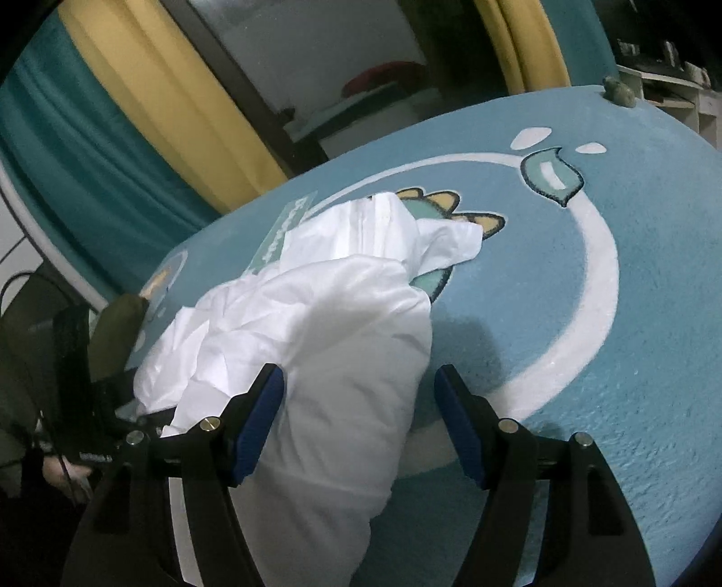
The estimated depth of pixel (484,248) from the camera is fourteen centimetres.
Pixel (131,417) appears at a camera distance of twelve centimetres.
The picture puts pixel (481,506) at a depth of seven centimetres.
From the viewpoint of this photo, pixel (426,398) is eleven centimetres away.
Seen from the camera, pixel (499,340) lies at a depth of eleven centimetres.
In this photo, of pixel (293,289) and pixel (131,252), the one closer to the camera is pixel (293,289).
